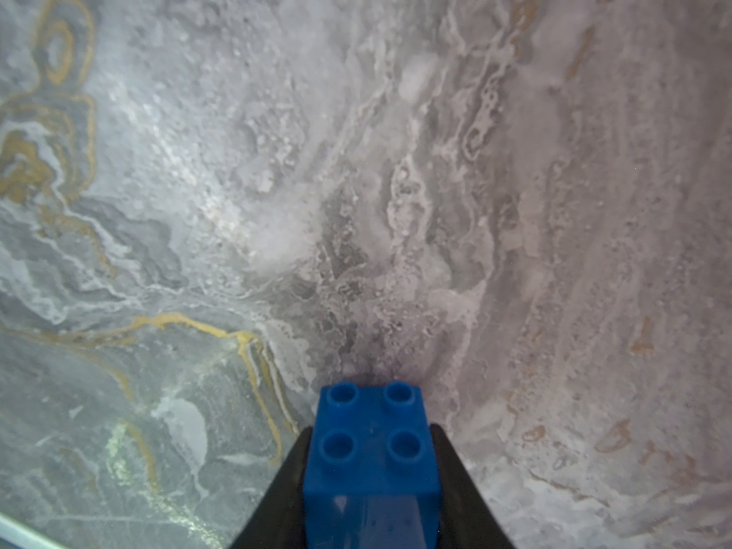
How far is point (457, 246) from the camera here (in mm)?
84

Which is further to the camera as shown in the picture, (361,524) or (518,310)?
(518,310)

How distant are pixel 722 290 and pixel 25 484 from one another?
0.233 metres

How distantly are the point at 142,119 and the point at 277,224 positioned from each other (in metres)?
0.035

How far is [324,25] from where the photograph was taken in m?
0.064

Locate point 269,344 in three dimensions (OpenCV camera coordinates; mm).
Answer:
(-28, 19, 92)

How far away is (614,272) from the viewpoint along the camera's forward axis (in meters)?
0.091

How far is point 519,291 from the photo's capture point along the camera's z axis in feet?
0.299

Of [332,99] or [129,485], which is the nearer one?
[332,99]

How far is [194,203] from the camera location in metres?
0.076

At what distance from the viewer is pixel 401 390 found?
0.093 m

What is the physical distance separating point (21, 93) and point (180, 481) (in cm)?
11.2

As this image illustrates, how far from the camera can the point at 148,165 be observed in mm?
72

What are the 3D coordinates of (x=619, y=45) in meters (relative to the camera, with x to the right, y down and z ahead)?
(0.059, -0.049, 0.069)

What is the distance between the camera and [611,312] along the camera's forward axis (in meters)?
0.096

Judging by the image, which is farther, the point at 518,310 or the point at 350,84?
the point at 518,310

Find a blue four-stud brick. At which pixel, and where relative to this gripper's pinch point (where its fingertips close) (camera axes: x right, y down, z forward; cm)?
[369, 465], offset (0.0, -0.6, -2.0)

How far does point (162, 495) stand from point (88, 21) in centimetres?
13.1
